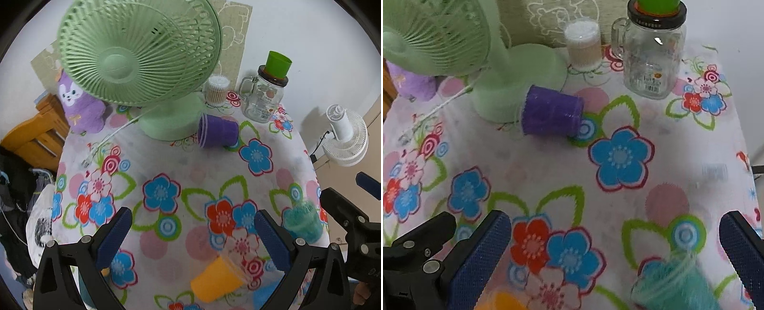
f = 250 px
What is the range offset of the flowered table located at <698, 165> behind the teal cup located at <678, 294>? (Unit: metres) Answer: 0.116
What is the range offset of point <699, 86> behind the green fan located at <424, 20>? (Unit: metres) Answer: 0.184
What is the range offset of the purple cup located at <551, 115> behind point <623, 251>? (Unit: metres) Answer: 0.041
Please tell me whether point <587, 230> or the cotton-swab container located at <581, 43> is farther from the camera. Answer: cotton-swab container located at <581, 43>
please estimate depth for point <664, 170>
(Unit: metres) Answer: 0.305
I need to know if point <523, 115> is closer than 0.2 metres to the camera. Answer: no
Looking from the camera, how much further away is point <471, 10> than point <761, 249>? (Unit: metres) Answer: 0.115
